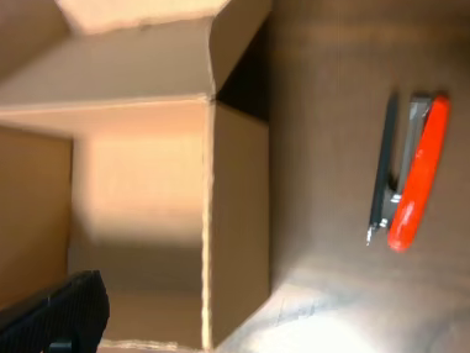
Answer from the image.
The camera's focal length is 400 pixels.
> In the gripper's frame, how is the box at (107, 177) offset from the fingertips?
0.162 meters left, then 0.090 meters down, then 0.230 meters forward
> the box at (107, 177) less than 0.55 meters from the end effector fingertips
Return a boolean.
True
